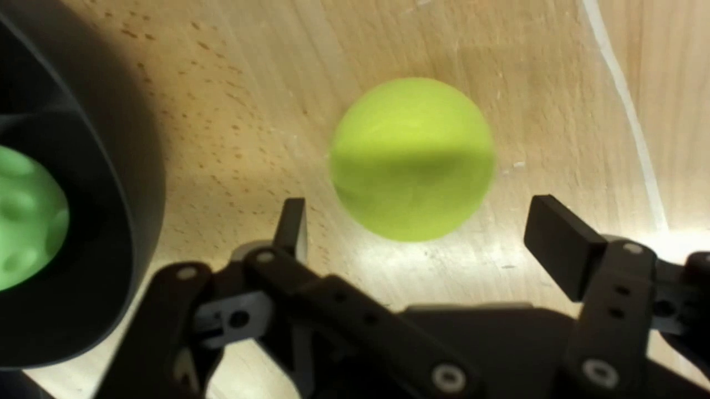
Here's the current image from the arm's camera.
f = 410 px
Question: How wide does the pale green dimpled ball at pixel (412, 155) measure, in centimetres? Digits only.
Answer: 5.8

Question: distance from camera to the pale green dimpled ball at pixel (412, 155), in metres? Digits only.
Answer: 0.131

